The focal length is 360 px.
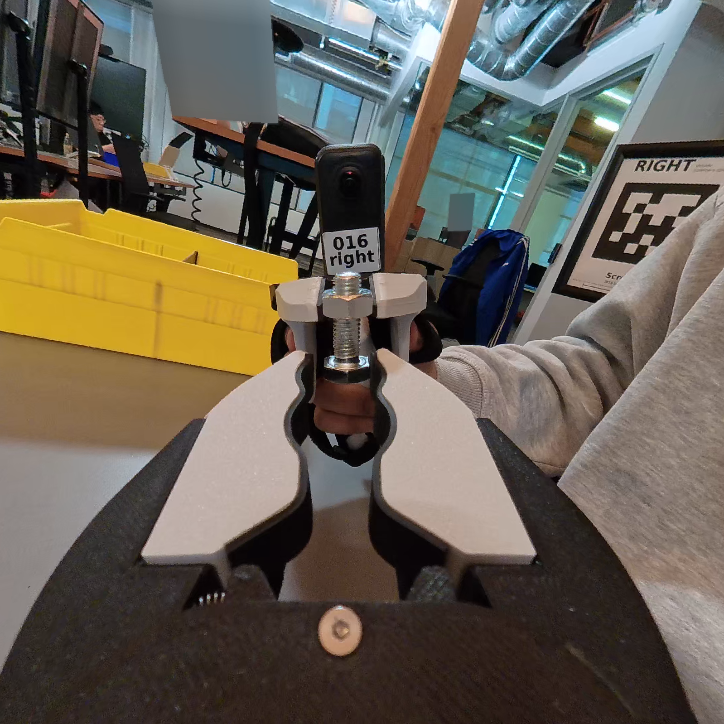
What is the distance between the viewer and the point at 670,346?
0.807 ft

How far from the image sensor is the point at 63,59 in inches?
40.10

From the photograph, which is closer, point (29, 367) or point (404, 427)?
point (404, 427)

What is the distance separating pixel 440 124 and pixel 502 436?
297.6 cm

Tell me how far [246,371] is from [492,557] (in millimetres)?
347

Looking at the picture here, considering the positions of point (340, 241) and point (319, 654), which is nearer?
point (319, 654)

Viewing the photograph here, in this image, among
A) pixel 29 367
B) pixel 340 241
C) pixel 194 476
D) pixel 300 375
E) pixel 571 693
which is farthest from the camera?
pixel 29 367

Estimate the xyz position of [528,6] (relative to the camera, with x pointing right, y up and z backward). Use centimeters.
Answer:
(116.9, 249.7, -280.1)

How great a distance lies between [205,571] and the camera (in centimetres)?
5.9

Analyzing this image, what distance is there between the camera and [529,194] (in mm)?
3728

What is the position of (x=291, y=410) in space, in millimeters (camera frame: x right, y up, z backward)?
(-19, -13, -96)

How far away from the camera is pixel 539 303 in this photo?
2.946m

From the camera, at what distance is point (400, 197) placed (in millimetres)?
2696

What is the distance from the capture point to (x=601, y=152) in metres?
3.870

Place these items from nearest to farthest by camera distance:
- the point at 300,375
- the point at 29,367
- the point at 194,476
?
the point at 194,476
the point at 300,375
the point at 29,367

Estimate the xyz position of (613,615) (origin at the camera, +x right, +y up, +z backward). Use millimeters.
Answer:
(38, -39, -54)

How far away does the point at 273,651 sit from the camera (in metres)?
0.045

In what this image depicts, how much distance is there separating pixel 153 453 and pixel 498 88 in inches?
181.79

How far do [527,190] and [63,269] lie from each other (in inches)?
166.41

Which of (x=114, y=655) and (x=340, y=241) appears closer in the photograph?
(x=114, y=655)

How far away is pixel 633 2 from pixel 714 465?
4023mm

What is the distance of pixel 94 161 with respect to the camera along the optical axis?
3.114 m

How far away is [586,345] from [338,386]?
27.7 centimetres
